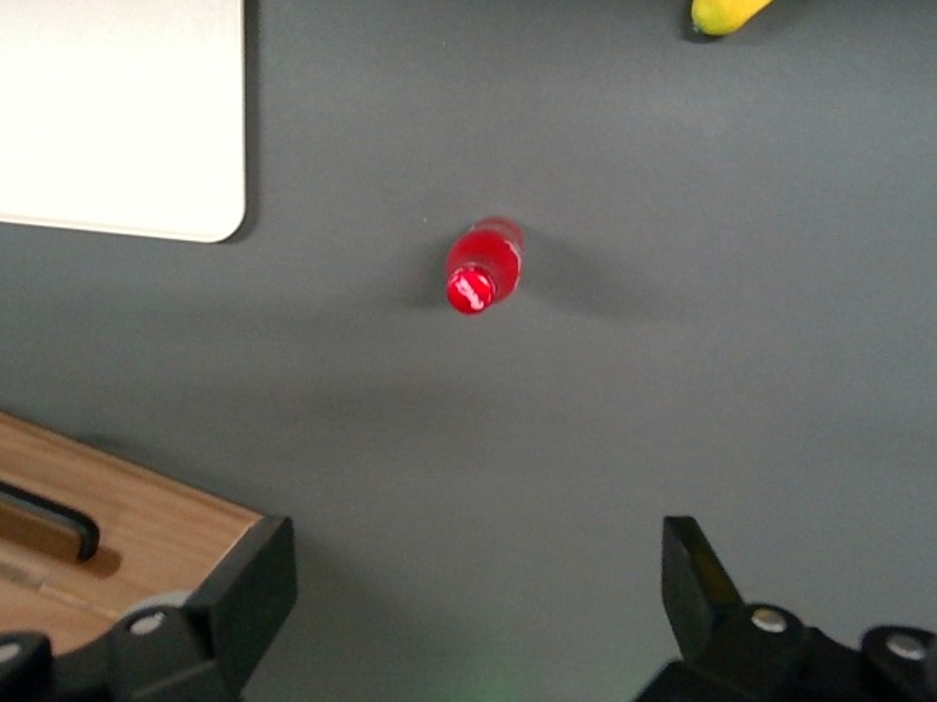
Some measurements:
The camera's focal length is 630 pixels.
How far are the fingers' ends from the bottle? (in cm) around 23.7 cm
